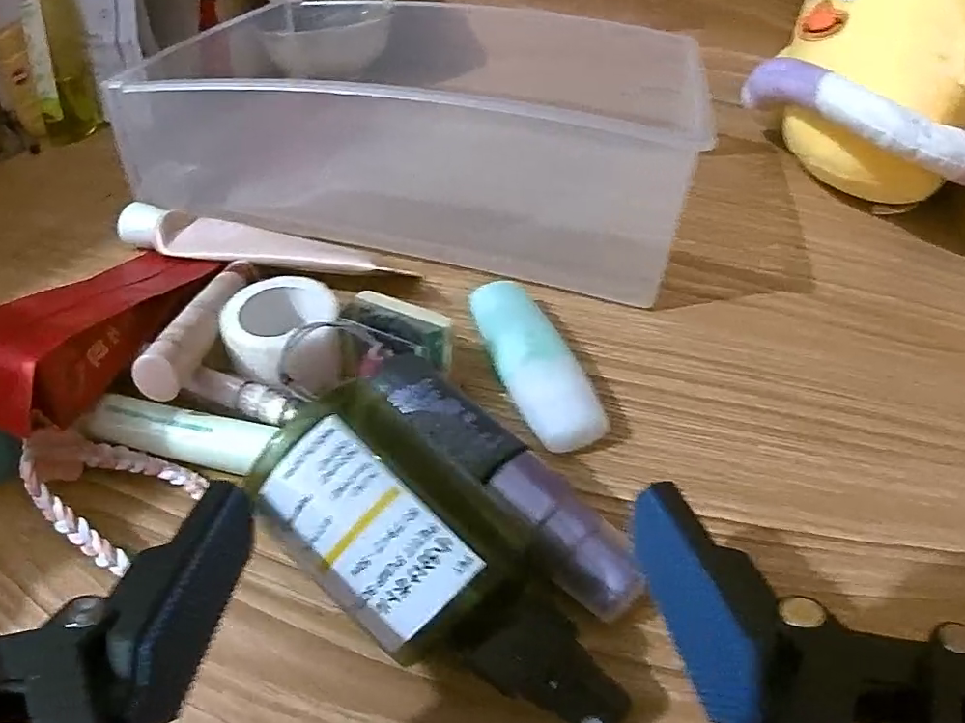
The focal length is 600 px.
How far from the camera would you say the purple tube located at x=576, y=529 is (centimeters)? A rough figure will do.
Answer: 13 centimeters
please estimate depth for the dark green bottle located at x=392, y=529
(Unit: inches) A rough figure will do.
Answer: 4 inches
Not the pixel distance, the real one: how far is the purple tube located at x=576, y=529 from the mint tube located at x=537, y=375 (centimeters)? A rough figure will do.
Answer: 6 centimeters
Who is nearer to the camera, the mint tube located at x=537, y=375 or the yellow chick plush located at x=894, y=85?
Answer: The mint tube
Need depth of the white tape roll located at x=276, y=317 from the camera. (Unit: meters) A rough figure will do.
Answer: 0.19 meters
